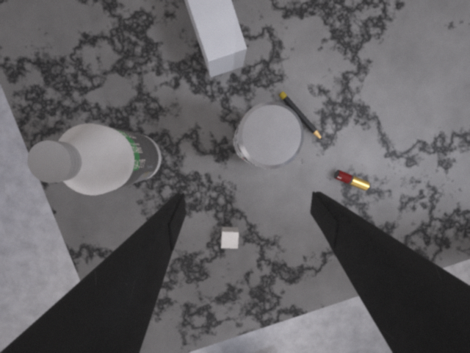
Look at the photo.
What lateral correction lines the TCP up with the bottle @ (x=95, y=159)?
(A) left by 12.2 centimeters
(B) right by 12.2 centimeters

(A)

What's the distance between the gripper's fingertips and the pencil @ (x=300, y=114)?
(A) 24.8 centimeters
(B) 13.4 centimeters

(A)

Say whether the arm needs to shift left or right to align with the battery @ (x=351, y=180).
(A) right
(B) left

(A)

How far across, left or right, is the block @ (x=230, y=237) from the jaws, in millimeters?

Left by 12 millimeters.

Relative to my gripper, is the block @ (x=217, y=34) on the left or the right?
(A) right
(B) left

(B)

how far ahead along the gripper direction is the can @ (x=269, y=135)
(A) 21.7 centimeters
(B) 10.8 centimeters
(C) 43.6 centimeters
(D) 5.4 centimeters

(B)

